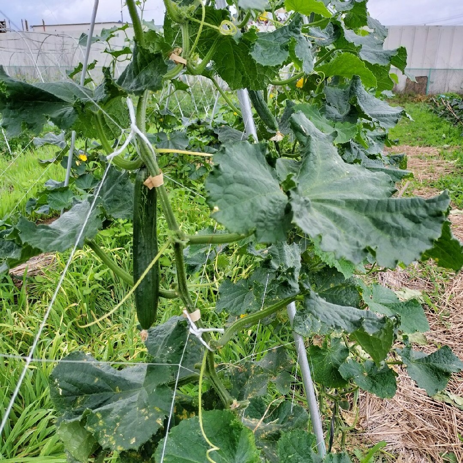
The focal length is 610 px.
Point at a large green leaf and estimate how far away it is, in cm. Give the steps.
Pixel: (358, 207)
Edges: (299, 168), (425, 248)
Size in the image = sqrt((425 - 299)^2 + (248 - 168)^2) = 149 px
True size: about 16.3 cm
Depth = focal length * true size / size in the image = 610 * 16.3 / 149 = 66.7 cm
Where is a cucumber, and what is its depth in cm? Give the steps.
Pixel: (145, 250)
Edges: (143, 167), (148, 328)
Size in the image = sqrt((148 - 143)^2 + (328 - 167)^2) = 161 px
True size: about 20.3 cm
Depth = focal length * true size / size in the image = 610 * 20.3 / 161 = 76.9 cm
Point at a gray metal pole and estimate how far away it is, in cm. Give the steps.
Pixel: (308, 386)
Edges: (290, 304), (323, 455)
Size in the image = sqrt((323 - 290)^2 + (455 - 304)^2) = 155 px
True size: about 27.9 cm
Depth = focal length * true size / size in the image = 610 * 27.9 / 155 = 109.8 cm
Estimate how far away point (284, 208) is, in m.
0.65
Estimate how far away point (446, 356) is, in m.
1.13
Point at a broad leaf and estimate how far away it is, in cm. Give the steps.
Pixel: (111, 400)
Edges: (50, 380), (165, 416)
Size in the image = sqrt((165 - 50)^2 + (416 - 380)^2) = 121 px
True size: about 16.4 cm
Depth = focal length * true size / size in the image = 610 * 16.4 / 121 = 82.7 cm
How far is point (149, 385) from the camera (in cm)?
80.7
